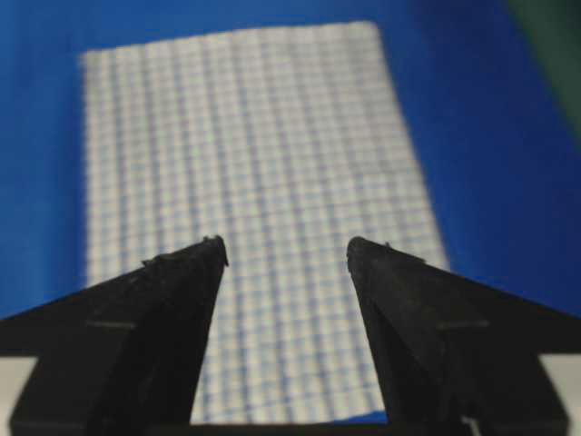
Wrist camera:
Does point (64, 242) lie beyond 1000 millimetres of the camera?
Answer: Nope.
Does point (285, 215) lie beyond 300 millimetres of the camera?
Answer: Yep.
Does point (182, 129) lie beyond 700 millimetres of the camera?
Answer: Nope.
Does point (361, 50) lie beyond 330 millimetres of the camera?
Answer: Yep.
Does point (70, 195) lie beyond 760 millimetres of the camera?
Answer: Nope.
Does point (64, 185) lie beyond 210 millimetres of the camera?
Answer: Yep.
